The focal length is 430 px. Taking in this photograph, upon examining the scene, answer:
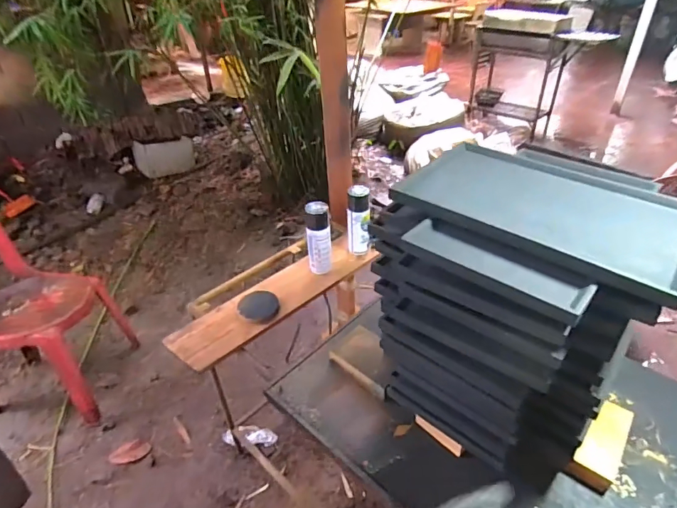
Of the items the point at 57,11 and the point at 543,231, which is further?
the point at 57,11

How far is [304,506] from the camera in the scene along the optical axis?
4.891ft

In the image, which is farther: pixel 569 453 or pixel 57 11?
pixel 57 11

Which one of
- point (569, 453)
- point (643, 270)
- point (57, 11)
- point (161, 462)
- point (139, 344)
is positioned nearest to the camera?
point (643, 270)

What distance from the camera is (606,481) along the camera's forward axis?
0.70 m

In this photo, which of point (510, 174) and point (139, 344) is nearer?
point (510, 174)

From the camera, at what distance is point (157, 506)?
1575 mm

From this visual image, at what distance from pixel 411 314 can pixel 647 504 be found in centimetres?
54.0

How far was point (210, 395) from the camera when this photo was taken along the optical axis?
190.3cm

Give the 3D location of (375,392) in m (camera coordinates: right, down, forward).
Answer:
(0.081, 0.299, 0.918)

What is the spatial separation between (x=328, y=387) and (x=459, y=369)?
1.267 feet

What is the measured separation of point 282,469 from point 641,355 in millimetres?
1785

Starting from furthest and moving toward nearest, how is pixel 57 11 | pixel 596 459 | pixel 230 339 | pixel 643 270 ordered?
pixel 57 11, pixel 230 339, pixel 596 459, pixel 643 270

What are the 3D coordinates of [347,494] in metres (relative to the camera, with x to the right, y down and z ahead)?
(0.036, 0.855, 1.522)

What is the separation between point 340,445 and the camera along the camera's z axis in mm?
808

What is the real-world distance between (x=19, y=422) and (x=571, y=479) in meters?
2.18

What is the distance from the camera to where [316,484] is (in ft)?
5.06

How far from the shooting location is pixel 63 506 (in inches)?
64.84

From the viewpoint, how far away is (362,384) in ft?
3.10

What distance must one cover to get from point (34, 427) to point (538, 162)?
2.27m

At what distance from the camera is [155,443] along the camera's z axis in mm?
1766

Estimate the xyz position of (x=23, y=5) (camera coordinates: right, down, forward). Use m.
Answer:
(-1.476, -1.173, 2.125)

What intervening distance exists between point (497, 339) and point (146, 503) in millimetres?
1580
